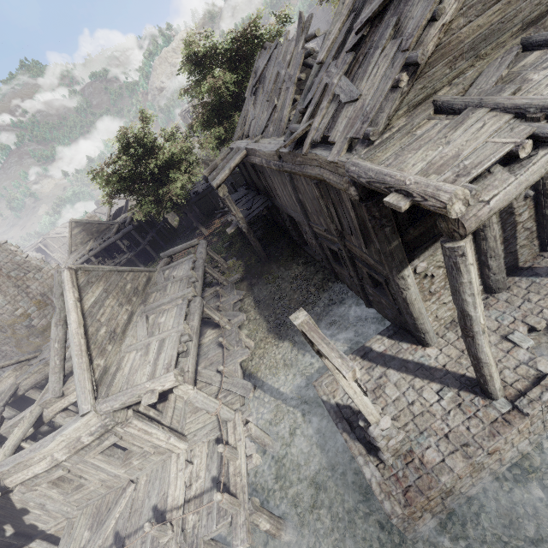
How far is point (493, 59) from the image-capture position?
225 inches

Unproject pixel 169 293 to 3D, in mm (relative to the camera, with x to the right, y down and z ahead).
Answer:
(-4708, 872, 12398)

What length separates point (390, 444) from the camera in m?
6.27

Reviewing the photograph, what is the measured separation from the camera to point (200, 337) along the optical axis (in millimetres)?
13312

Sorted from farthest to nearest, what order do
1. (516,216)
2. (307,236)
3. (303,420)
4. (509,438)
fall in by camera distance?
(307,236) → (303,420) → (516,216) → (509,438)

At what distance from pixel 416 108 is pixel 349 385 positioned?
5893 mm

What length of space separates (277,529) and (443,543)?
3.99 m

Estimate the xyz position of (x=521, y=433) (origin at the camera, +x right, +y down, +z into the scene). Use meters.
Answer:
(5.42, 3.49, 6.00)

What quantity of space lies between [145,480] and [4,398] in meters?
10.9

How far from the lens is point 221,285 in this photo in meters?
16.6

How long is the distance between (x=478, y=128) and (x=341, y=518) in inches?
384

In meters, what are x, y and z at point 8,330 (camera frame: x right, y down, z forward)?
(-21.25, 4.50, 21.97)

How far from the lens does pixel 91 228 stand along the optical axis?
3306cm

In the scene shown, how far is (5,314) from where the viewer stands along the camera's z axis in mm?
21109

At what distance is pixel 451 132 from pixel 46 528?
16993 millimetres

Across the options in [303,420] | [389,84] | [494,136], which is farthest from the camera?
[303,420]

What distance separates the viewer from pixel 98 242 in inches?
1249

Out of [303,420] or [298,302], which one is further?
[298,302]

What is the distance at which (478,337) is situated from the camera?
5.35m

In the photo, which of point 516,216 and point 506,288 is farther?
point 506,288

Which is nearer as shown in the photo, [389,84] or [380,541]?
[389,84]

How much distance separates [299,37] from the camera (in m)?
11.1

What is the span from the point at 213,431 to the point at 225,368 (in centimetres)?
204
